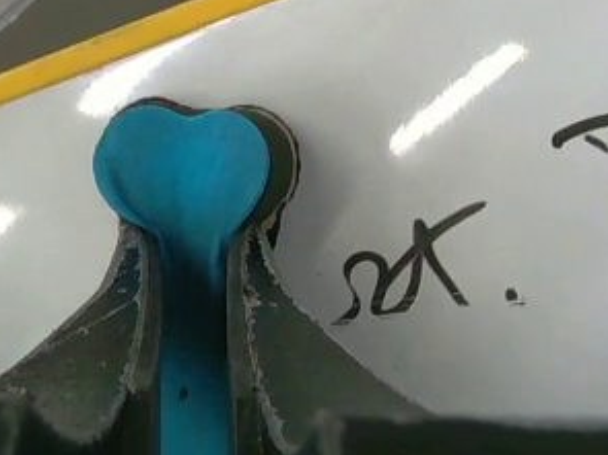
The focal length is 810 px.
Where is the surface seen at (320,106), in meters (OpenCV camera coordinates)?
(0.003, -0.023, 0.152)

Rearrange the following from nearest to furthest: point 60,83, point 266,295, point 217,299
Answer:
point 266,295 → point 217,299 → point 60,83

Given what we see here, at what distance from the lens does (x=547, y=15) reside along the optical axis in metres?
0.148

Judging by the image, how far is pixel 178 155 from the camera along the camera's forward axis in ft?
0.426

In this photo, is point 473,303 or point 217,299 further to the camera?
point 473,303

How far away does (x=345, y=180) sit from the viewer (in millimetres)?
155

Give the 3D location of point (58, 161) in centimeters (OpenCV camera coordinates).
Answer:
(-4.8, -1.3, 15.6)

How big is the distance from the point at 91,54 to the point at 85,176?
2.4 cm

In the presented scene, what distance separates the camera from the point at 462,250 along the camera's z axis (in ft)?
0.520

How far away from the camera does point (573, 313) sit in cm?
16.1

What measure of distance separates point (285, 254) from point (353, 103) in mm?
32

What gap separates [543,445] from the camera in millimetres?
37

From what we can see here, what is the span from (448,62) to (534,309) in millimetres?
50

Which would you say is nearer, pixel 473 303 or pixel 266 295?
pixel 266 295

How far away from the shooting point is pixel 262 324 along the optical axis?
0.100m

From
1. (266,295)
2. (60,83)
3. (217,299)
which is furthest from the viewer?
(60,83)

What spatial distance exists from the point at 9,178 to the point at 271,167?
59 millimetres

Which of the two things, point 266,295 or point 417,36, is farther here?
point 417,36

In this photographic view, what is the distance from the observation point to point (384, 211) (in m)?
0.157

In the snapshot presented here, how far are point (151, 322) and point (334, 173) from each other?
63 mm

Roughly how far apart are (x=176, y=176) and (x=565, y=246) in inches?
2.98

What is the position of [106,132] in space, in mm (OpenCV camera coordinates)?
(-32, -16, 130)

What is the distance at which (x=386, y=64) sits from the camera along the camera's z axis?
5.91 inches
